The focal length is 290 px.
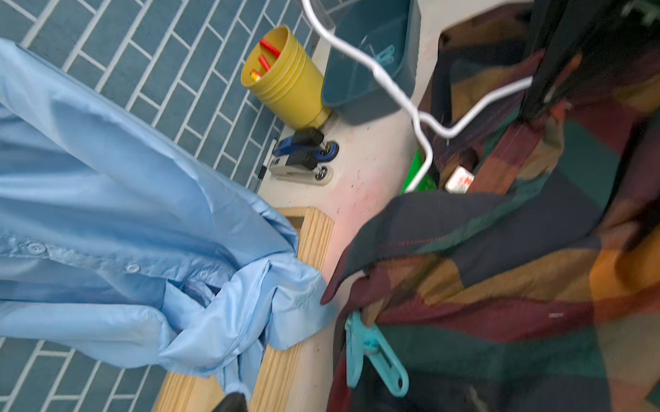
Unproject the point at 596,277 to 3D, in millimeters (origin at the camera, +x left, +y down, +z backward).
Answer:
(-156, 39, -157)

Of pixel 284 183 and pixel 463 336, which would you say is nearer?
pixel 463 336

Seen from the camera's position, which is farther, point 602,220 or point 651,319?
point 602,220

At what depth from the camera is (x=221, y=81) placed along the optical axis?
639mm

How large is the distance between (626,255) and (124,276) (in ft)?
1.554

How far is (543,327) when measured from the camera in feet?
0.511

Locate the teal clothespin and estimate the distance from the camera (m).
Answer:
[373, 355], 0.147 m

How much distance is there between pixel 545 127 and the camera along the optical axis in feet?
0.582

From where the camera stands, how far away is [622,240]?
0.158 metres

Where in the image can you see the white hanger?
[350, 52]

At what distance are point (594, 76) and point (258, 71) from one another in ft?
1.696

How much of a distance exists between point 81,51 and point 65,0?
6.0 cm

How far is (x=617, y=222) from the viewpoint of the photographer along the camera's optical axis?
0.549ft

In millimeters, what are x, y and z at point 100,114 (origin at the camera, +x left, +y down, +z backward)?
(153, -57, -215)

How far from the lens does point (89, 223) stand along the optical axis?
313mm

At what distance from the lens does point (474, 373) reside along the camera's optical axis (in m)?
0.153

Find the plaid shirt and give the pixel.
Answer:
[531,265]

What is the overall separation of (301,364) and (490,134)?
355mm

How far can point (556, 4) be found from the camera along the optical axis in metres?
0.158
